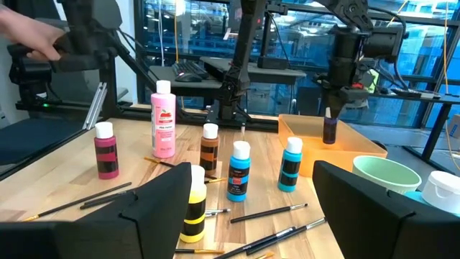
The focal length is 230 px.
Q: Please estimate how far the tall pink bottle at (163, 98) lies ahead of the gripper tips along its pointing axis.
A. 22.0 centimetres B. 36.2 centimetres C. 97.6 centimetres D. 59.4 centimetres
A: B
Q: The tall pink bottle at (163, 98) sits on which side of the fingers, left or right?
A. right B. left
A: B
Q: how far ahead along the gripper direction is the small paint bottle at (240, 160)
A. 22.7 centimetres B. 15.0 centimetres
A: A
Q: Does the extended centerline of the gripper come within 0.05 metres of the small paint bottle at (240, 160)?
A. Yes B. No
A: B
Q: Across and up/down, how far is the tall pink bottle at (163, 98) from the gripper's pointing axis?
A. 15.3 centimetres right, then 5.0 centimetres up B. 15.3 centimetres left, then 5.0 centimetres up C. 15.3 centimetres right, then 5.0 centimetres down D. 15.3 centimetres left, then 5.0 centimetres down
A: D
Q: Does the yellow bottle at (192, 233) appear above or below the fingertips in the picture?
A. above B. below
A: B
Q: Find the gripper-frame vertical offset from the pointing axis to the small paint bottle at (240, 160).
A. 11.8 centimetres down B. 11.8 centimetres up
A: A
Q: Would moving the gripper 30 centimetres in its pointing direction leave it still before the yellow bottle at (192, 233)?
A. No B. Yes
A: A
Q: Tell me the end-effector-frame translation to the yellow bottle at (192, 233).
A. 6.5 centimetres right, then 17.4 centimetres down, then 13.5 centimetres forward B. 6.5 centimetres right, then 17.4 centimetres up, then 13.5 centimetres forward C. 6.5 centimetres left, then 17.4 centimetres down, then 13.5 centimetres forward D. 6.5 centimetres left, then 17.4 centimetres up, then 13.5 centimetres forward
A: C
